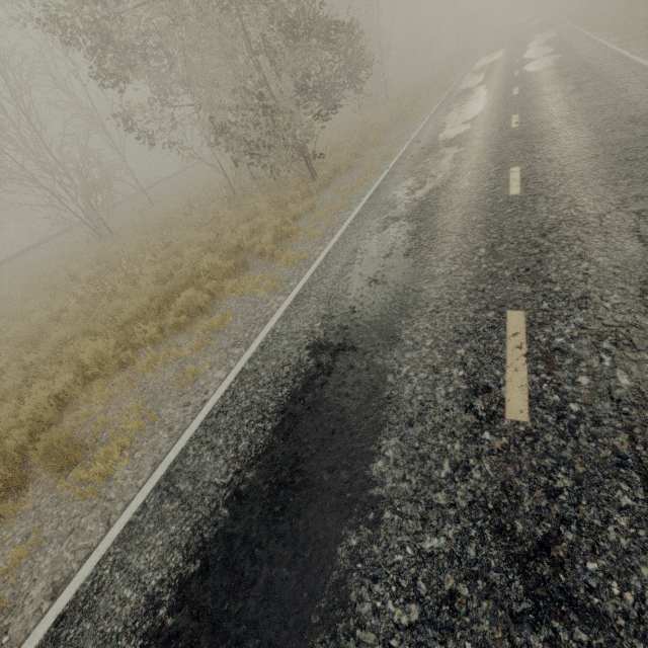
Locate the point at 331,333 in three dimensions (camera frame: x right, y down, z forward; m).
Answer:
(0.11, 0.14, 4.67)

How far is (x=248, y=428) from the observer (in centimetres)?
380

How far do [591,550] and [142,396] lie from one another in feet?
19.1

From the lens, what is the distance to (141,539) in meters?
3.18

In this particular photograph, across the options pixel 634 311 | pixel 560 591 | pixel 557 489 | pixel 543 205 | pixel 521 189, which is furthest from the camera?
pixel 521 189

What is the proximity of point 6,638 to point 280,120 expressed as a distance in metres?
12.8

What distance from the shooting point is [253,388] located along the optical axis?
4.36m

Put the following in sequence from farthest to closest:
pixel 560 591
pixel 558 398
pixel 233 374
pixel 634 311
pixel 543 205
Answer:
pixel 543 205 > pixel 233 374 > pixel 634 311 > pixel 558 398 > pixel 560 591

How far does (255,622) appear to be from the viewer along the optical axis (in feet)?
7.54

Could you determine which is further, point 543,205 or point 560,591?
point 543,205

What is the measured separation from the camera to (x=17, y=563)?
365 centimetres

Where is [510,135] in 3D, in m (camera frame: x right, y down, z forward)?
(5.09, -5.15, 8.84)

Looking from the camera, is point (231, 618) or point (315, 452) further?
point (315, 452)

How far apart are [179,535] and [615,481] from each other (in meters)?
3.58

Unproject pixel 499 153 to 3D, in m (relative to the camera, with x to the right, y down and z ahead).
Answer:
(4.35, -4.22, 8.02)

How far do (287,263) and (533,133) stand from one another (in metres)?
7.22

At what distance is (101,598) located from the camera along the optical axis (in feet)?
9.37

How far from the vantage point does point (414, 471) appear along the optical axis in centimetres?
273

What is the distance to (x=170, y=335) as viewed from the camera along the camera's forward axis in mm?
6863

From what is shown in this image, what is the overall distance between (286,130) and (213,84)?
21.7 ft

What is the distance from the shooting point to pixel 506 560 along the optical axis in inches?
82.4

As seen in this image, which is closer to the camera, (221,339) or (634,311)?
(634,311)
